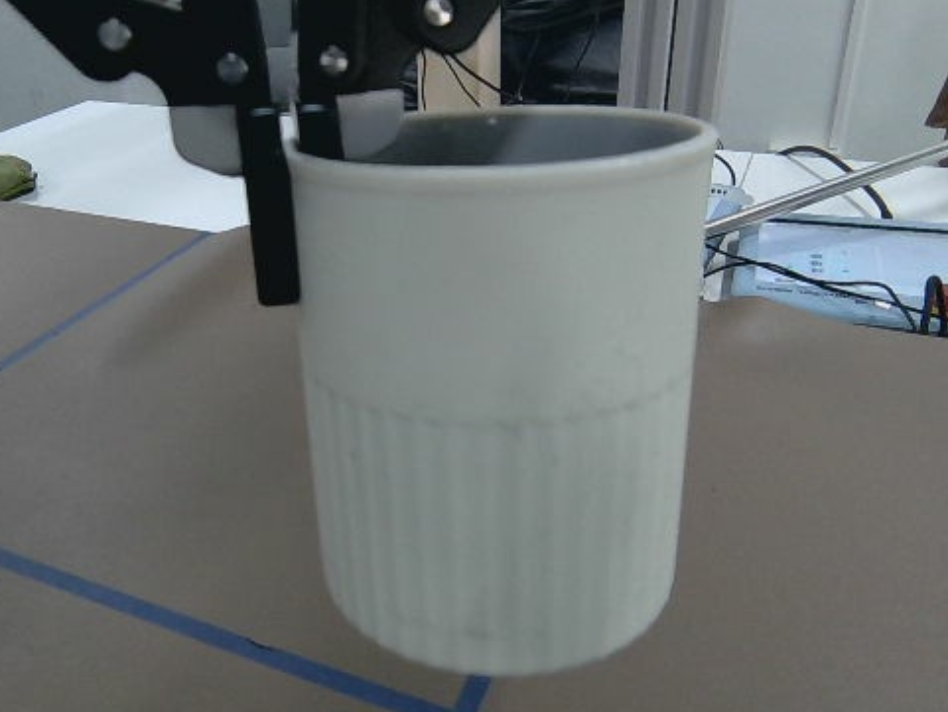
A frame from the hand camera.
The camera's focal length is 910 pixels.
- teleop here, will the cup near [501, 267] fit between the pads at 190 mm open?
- yes
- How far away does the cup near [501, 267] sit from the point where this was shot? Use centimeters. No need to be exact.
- It's roughly 16 cm from the lens.
